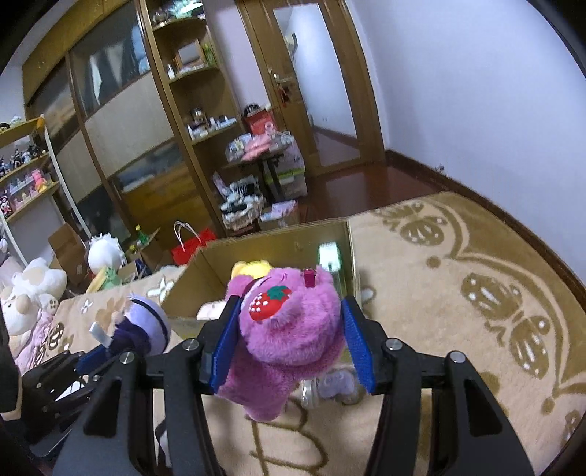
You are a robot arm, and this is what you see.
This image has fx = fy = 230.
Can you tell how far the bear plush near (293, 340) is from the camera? 9.1 cm.
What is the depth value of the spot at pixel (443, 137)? 110.0 cm.
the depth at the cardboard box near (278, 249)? 32.8 cm.
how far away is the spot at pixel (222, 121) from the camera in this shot 132.0 cm.
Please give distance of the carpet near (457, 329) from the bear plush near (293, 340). 24.8 cm.
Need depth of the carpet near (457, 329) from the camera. 21.1 cm.
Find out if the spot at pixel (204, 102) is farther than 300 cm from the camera No.
